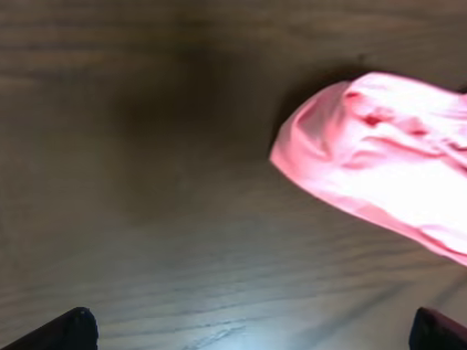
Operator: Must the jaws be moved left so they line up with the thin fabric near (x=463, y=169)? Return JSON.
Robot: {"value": false}
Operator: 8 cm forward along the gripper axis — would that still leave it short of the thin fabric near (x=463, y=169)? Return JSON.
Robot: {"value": true}
